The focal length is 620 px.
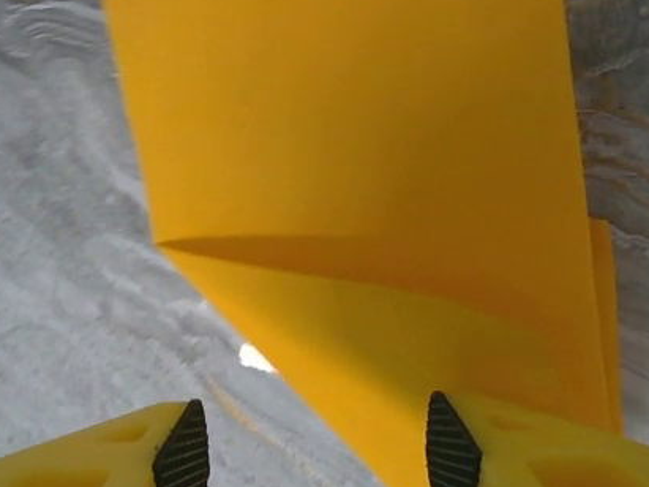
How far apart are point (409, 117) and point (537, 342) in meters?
0.047

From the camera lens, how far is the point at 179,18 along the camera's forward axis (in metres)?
0.130

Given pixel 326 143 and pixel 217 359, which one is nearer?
pixel 326 143

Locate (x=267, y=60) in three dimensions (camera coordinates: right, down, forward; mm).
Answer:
(-12, -37, 123)

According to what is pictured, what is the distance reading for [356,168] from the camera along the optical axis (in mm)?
121

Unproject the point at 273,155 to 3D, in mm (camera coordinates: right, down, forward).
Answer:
(-11, -18, 128)

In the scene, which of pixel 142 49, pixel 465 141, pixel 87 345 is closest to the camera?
pixel 465 141

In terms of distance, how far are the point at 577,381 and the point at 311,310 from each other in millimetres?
52

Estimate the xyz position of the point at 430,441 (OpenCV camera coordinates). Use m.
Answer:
(0.016, 0.030, 0.097)

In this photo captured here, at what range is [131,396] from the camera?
0.161 m

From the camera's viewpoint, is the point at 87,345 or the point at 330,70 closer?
the point at 330,70

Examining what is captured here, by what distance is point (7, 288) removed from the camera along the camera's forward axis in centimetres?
17.1

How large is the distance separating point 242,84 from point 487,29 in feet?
0.166

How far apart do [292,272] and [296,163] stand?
0.023m

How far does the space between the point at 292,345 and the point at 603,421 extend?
0.062 meters

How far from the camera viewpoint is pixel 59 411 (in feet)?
0.567

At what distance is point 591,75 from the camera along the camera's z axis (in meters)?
0.105

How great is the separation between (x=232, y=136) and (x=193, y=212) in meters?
0.021

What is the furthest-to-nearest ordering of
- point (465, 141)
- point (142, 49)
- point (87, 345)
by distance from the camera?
point (87, 345) > point (142, 49) > point (465, 141)

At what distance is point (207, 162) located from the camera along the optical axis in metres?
0.135

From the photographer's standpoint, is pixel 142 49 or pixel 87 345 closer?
pixel 142 49

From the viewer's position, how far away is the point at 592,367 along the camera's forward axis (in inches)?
4.37

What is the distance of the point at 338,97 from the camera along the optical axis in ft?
0.390
